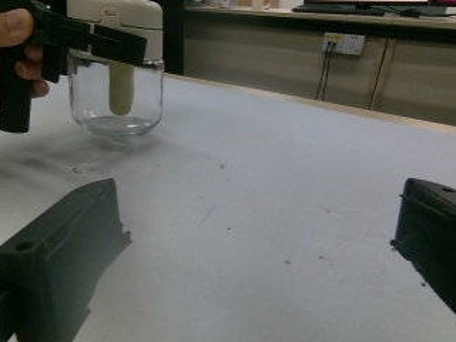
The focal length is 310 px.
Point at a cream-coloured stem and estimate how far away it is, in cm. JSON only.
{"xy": [120, 70], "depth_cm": 27.1}
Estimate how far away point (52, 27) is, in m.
0.211
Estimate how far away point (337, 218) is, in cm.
22.5
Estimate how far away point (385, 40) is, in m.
1.307
